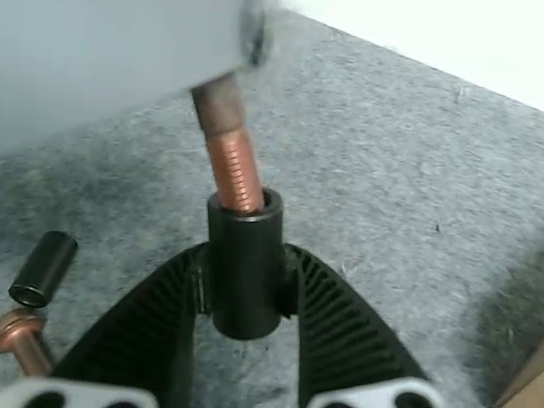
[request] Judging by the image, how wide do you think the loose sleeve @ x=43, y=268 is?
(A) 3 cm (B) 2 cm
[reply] B
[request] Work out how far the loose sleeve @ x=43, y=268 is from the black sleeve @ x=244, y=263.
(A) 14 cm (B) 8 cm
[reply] A
